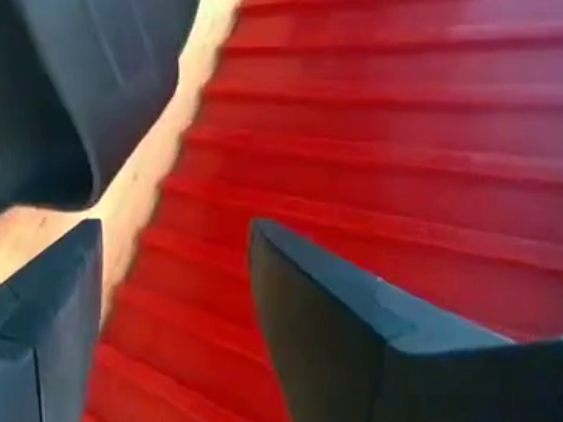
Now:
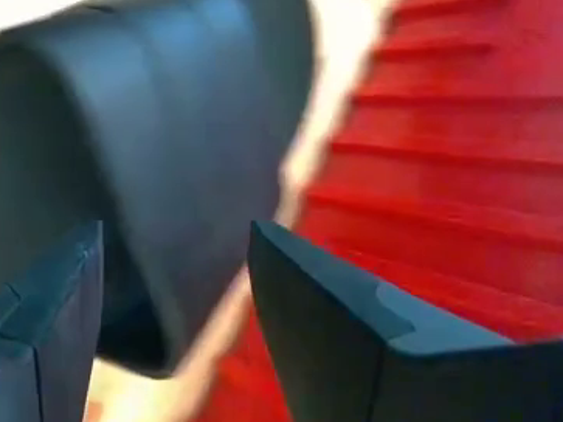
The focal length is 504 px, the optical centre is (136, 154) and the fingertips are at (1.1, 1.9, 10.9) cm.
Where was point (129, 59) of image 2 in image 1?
out of view
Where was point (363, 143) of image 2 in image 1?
[248, 45]
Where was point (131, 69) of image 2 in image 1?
out of view
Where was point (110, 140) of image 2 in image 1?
[40, 15]
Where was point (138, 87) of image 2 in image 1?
out of view
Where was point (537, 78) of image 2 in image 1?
out of view
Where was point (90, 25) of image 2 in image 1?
out of view
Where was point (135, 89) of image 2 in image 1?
out of view
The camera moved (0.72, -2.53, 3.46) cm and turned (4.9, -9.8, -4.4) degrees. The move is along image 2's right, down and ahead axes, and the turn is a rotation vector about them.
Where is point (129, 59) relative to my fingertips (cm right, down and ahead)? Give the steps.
Same point in image 1: out of view, so can't triangulate
Depth ≈ 11.6 cm
Right of the camera = (x − centre x) × depth / focal length = (129 − 136) × 11.6 / 504 = -0.2 cm
Down from the camera = (y − centre y) × depth / focal length = (59 − 154) × 11.6 / 504 = -2.2 cm
From the fingertips = (right, down, depth) − fingertips = (-0.2, -2.2, 11.6) − (1.1, 1.9, 10.9) = (-1.3, -4.1, 0.7) cm
Between the fingers? no
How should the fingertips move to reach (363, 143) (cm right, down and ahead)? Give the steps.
Same point in image 1: (248, 45)
Lens distortion: small
Without the rotation = (248, 45) rotated by (-4.9, 9.8, 4.4) degrees = (347, 97)
Shift in y = 97 − 143 = -46 px
Pixels from centre = 97 − 154 = -57 px
Depth = (focal length × move down − pixels from centre × move ahead) / shift = (504 × (-2.53) − (-57) × 3.46) / (-46) = (-1275.12 − (-197.22)) / (-46) = -1077.9 / (-46) = 23.4 cm
Right of the camera = (x − centre x) × depth / focal length = (363 − 136) × 23.4 / 504 = 10.5 cm
Down from the camera = (y − centre y) × depth / focal length = (143 − 154) × 23.4 / 504 = -0.5 cm
From the fingertips = (right, down, depth) − fingertips = (10.5, -0.5, 23.4) − (1.1, 1.9, 10.9) = (9.4, -2.4, 12.5) cm
Between the fingers? no
